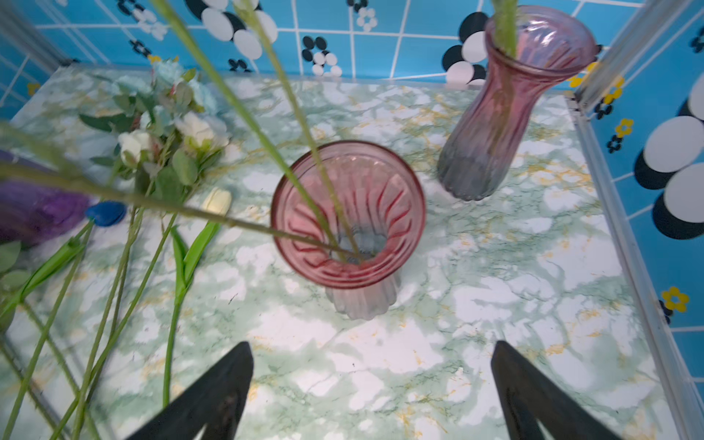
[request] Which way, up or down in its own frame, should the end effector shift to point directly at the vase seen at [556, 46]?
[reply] up
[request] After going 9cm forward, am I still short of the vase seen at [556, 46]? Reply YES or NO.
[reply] YES
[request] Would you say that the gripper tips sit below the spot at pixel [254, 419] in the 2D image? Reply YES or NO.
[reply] NO
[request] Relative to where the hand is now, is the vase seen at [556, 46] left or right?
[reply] right
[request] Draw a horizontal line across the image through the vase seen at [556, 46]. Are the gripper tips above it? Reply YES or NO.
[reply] NO
